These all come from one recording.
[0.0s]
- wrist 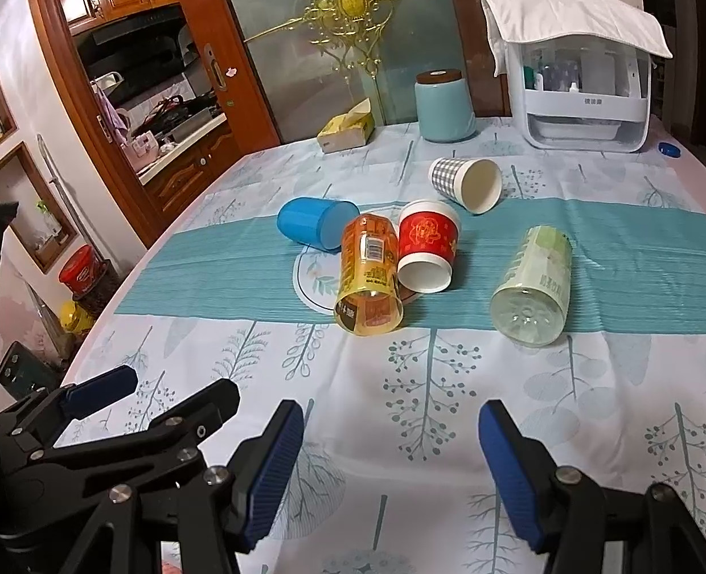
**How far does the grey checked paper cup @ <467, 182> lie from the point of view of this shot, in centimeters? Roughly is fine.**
40

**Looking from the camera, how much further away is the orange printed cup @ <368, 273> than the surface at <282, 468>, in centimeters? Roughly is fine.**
22

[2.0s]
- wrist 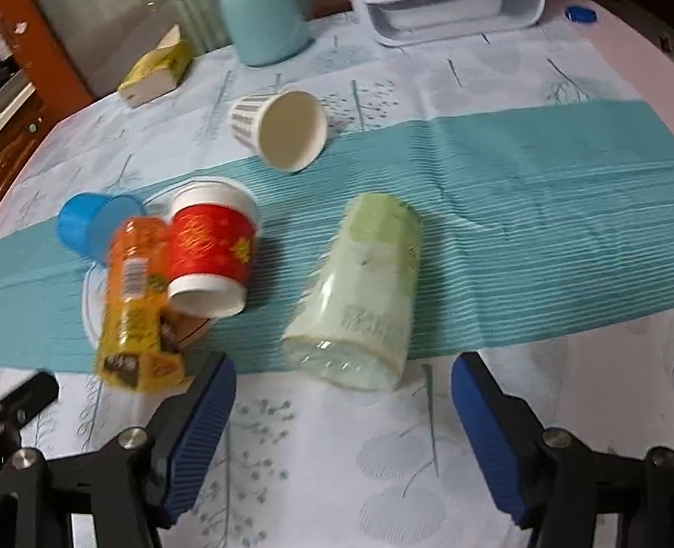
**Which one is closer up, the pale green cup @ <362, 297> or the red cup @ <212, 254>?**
pale green cup

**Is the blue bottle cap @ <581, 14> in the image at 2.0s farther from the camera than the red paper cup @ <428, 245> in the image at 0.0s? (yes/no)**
Yes.

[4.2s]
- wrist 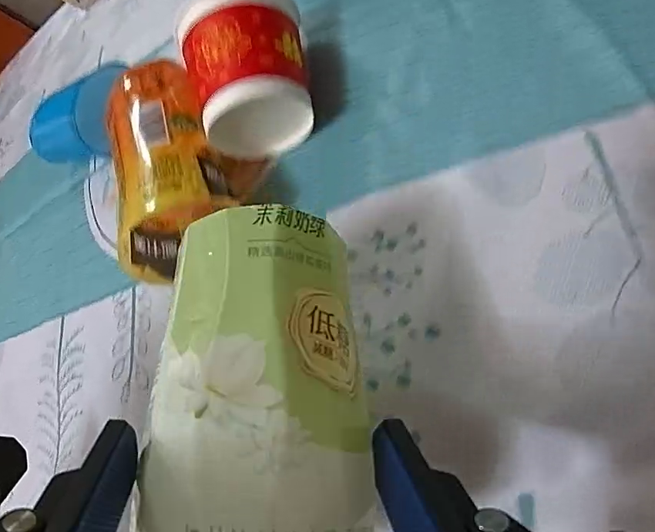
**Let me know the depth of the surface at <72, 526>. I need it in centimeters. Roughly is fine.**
7

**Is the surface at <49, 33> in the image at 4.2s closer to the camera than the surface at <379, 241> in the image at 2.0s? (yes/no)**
No.

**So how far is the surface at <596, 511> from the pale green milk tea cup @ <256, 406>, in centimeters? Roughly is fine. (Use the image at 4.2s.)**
12

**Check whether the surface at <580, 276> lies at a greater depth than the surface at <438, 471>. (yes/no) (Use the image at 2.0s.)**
Yes.

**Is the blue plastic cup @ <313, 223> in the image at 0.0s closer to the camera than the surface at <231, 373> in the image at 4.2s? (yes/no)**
No.

